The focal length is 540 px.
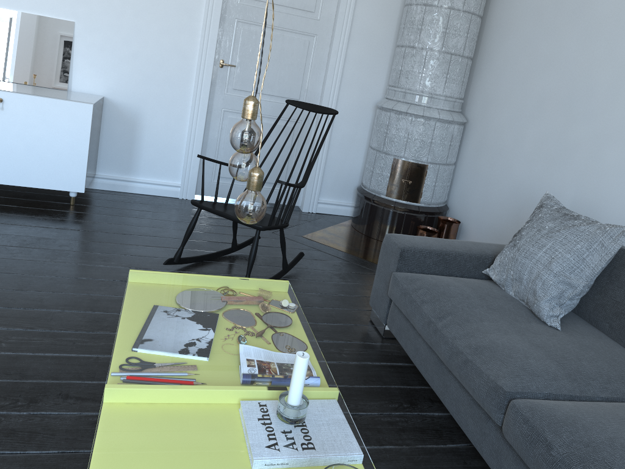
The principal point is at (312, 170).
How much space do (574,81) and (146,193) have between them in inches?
125

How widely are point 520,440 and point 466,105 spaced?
314 cm

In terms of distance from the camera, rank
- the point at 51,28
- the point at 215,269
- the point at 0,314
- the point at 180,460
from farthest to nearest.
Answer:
the point at 180,460 → the point at 51,28 → the point at 215,269 → the point at 0,314

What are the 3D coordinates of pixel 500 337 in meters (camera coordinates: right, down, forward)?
(0.70, 0.62, 2.01)

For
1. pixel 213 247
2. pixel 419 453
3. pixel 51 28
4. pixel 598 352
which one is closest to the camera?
pixel 419 453

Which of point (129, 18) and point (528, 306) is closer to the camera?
point (528, 306)

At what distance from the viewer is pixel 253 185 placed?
1.21m

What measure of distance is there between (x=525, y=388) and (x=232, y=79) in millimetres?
3286

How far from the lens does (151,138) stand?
424cm

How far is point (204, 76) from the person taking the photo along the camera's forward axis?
421 cm

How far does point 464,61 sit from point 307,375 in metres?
8.38

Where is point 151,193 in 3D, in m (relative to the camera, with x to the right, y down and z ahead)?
(-1.29, 0.18, 4.32)

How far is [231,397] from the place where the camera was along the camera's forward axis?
10028 millimetres

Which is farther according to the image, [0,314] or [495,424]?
[0,314]

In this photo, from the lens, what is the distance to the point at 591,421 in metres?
1.55

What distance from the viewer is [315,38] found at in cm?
443

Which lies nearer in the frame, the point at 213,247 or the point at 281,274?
the point at 281,274

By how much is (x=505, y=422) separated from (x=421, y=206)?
257cm

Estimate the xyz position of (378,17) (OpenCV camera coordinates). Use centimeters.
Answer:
(54, -127, 446)

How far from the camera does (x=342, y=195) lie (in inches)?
187

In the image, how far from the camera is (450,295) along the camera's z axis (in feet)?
7.61

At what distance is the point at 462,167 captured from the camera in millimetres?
4275

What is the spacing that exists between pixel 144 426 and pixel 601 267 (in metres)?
8.96
